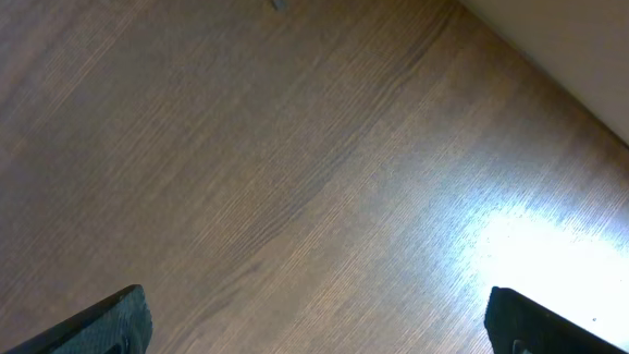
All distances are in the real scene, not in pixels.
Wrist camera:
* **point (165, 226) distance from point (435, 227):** 299 millimeters
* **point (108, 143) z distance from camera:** 382 millimeters
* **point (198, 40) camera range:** 387 millimeters
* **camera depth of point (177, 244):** 385 millimeters
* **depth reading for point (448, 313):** 400 millimeters
